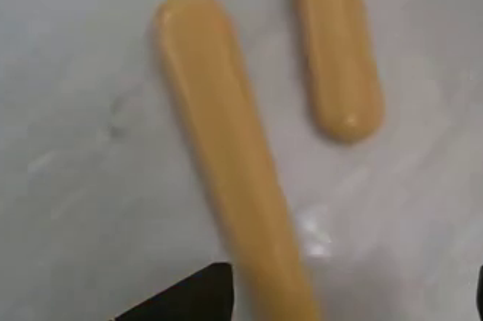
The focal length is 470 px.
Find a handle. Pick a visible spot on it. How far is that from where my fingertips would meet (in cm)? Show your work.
Where the fingertips would meet: pixel (357, 284), depth ~ 10.9 cm
Handle: pixel (205, 66), depth ~ 11.5 cm
Forward = object depth - fingertip depth = 11.5 - 10.9 = 0.6 cm
Right of the fingertips ~ -3.6 cm
Down from the fingertips ~ -5.2 cm
Straight-line distance = sqrt(forward**2 + right**2 + down**2) = sqrt(0.6**2 + (-3.6)**2 + (-5.2)**2) = 6.4 cm
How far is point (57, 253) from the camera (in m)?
0.115
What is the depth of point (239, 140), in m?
0.117
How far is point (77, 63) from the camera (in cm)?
12.0
